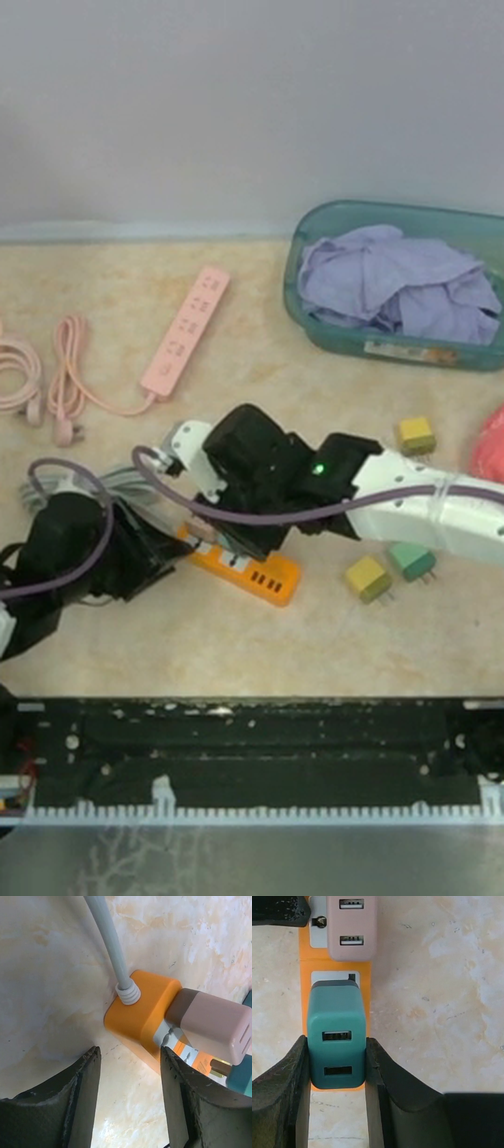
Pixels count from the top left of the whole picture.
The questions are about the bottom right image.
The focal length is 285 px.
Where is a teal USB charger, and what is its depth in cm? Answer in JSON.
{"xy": [336, 1032], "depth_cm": 12.1}
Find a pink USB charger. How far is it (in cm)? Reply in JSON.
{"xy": [351, 921], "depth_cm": 14.2}
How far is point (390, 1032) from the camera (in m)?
0.240
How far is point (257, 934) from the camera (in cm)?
21.7
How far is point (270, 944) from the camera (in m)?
0.219
